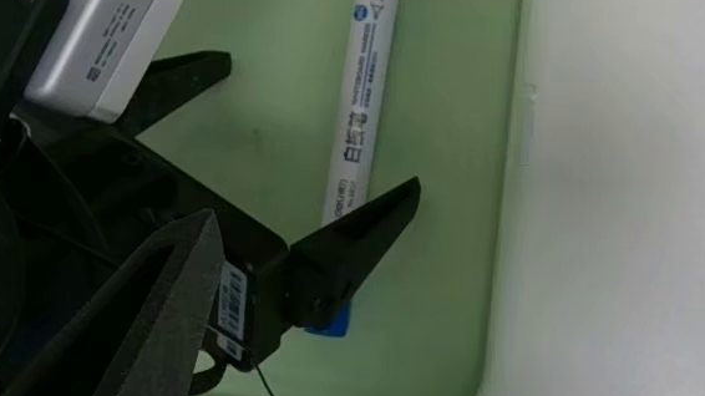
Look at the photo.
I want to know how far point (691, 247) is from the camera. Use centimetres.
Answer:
27.7 cm
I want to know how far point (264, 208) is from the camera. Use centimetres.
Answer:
33.5 cm
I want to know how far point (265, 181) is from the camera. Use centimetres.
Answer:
33.6 cm
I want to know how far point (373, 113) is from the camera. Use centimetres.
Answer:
31.2 cm
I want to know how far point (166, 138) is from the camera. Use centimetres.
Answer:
35.4 cm
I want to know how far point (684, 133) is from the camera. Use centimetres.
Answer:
28.3 cm
